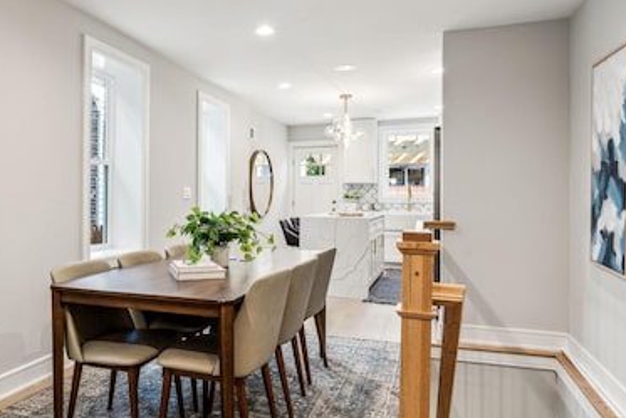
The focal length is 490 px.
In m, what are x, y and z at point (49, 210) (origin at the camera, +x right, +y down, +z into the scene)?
(-1.69, 0.01, 2.89)

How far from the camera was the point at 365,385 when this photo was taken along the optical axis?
10.3 feet

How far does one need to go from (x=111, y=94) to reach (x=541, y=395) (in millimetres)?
3913

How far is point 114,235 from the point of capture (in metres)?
3.90

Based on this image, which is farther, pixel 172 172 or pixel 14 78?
pixel 172 172

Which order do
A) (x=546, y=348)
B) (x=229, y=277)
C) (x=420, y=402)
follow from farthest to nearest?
(x=546, y=348) → (x=229, y=277) → (x=420, y=402)

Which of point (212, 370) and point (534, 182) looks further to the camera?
point (534, 182)

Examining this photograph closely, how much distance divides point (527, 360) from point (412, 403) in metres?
2.72

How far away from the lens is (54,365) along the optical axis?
2030 mm

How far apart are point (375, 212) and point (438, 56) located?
3405mm

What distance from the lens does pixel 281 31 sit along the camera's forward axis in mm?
3741

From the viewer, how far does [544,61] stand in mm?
3878

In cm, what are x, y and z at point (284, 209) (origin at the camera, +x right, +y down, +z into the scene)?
(-55, -1, 853)

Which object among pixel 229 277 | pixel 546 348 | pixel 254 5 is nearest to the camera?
pixel 229 277

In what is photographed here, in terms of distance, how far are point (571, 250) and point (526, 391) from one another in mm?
1034

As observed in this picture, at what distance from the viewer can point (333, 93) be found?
6183mm

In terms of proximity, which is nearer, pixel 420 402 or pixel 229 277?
pixel 420 402

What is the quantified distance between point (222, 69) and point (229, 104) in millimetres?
1055

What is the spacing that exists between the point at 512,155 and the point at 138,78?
9.81ft

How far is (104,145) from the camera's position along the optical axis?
3.81m

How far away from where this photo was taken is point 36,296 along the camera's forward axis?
9.18 ft

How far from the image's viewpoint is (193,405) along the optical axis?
2.62m

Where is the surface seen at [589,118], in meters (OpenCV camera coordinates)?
(1.67, -0.57, 3.35)
